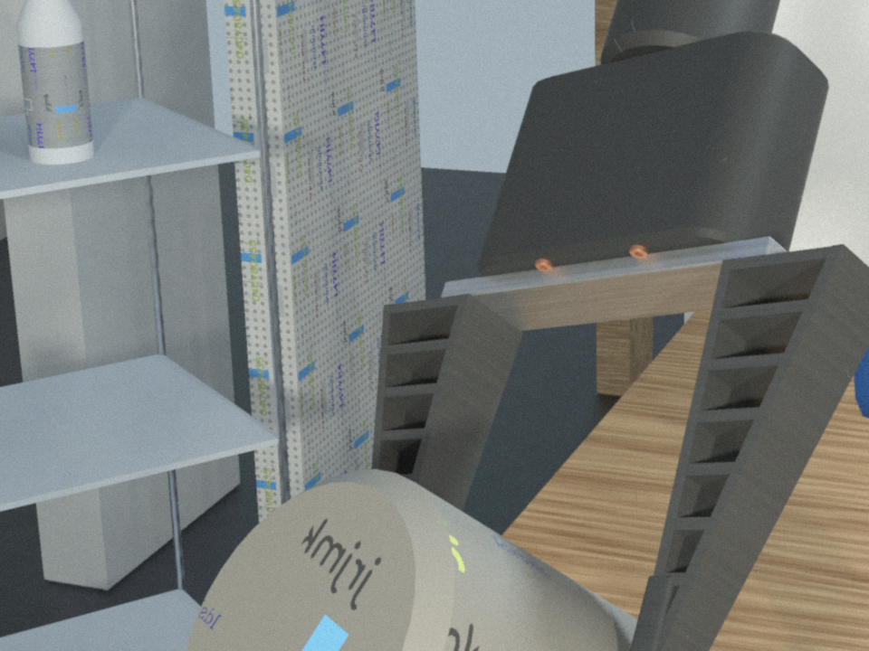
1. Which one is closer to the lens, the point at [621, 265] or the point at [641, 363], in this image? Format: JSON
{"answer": "point at [621, 265]"}
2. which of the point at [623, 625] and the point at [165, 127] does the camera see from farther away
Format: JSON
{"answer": "point at [165, 127]"}
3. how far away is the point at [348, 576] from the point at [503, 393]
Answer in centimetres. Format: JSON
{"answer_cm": 323.9}
